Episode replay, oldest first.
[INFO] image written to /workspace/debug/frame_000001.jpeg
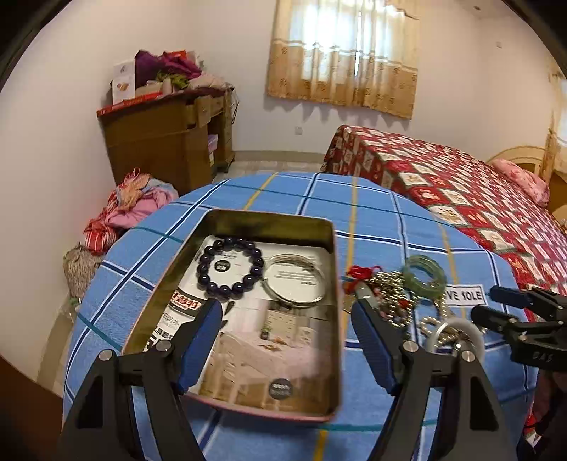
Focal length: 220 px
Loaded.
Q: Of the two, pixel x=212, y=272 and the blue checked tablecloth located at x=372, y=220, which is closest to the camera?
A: Pixel x=212, y=272
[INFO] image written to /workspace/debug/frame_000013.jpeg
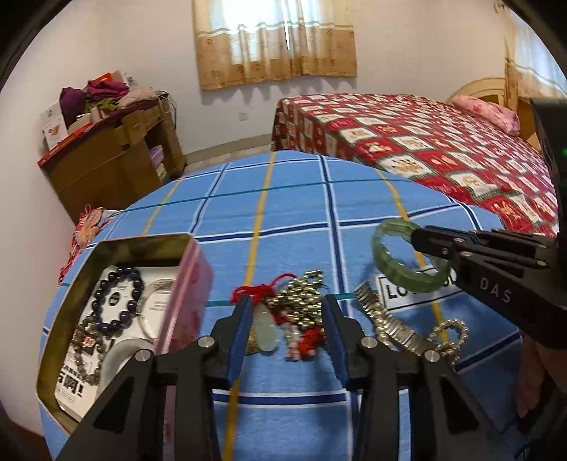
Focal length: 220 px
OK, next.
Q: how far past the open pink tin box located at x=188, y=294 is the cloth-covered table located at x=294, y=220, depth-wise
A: 83 mm
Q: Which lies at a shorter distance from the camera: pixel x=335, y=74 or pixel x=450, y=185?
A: Pixel x=450, y=185
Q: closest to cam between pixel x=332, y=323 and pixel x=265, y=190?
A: Pixel x=332, y=323
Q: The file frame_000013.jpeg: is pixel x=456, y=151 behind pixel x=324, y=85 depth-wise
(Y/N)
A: N
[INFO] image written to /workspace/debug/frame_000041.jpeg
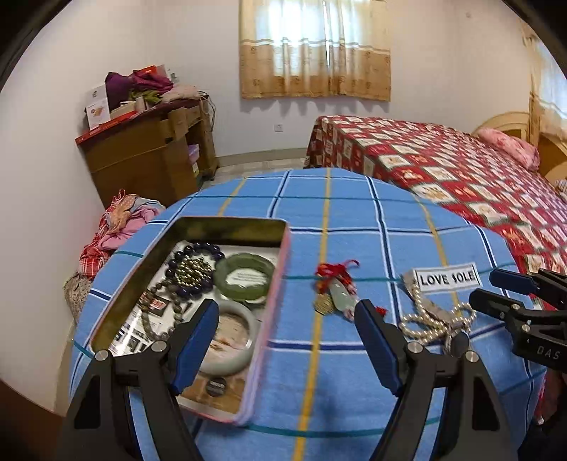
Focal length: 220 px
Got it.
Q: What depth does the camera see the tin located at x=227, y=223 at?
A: 253 mm
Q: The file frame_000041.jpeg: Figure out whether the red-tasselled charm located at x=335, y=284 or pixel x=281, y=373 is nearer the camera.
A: Pixel x=281, y=373
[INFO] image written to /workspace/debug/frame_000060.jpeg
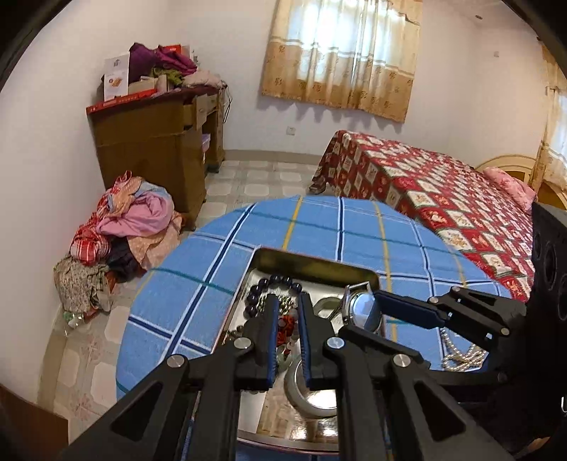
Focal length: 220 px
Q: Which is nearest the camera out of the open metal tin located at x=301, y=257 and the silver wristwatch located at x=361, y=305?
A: The silver wristwatch
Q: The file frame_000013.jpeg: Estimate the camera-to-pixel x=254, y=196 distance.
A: 266 mm
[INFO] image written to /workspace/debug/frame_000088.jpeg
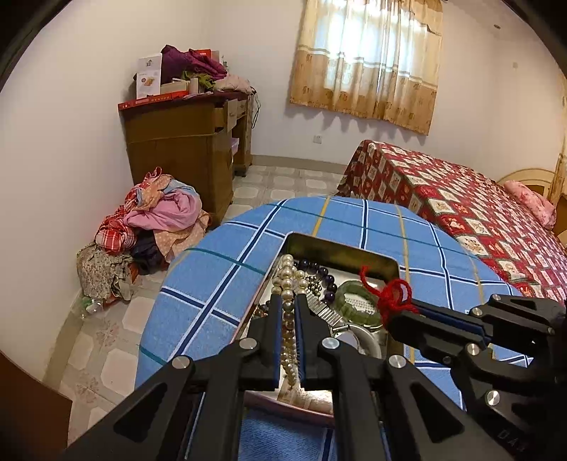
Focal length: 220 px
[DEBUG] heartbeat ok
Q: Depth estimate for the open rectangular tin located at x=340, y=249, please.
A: 273 mm
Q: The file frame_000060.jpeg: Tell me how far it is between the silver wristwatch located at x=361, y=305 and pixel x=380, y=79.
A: 2296 mm
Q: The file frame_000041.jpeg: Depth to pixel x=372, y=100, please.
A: 1778 mm
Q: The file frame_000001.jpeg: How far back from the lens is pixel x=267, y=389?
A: 139 mm
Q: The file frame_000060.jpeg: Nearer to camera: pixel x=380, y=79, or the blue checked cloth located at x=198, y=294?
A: The blue checked cloth located at x=198, y=294
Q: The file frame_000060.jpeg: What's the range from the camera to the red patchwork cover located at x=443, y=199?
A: 569 mm
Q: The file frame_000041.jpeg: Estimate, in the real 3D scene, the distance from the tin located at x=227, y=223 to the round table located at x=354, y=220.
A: 170 mm
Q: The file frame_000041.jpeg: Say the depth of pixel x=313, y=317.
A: 194 mm
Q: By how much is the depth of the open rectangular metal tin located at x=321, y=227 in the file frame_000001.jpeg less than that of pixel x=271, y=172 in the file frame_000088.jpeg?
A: 1828 mm
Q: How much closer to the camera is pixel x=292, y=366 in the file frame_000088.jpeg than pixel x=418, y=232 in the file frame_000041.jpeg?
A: 130 mm
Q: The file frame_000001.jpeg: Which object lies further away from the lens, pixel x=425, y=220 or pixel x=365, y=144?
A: Pixel x=365, y=144
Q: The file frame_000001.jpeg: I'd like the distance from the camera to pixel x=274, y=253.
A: 256 mm
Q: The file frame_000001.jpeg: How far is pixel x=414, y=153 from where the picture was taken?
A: 799 mm
